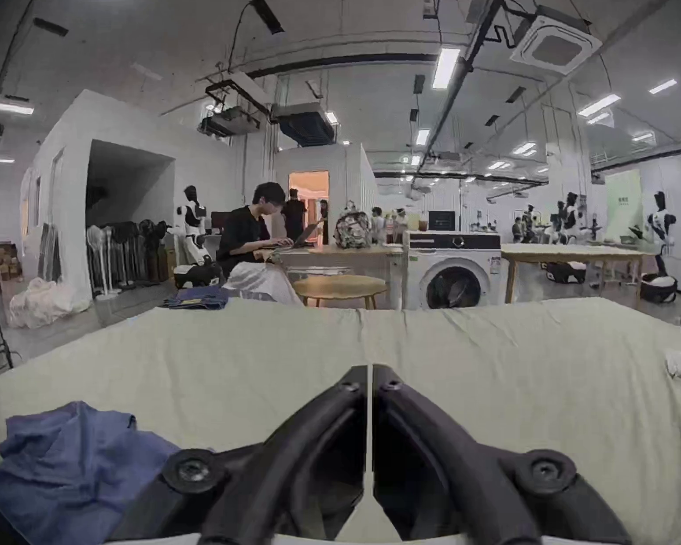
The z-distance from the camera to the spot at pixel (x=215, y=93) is 398.0cm.
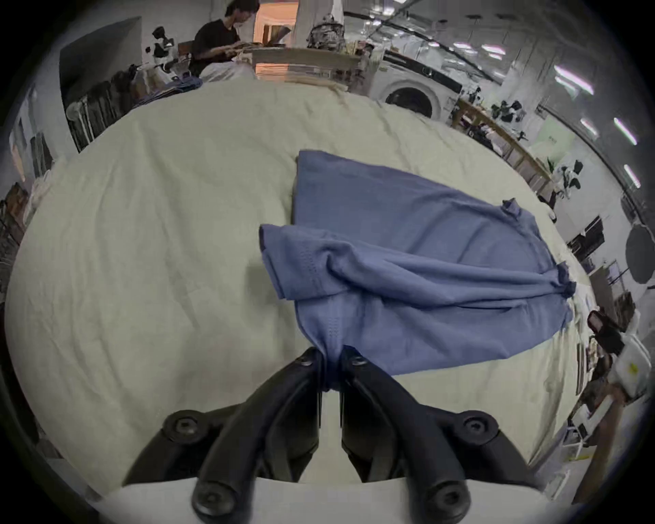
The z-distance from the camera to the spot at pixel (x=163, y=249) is 14.0cm.
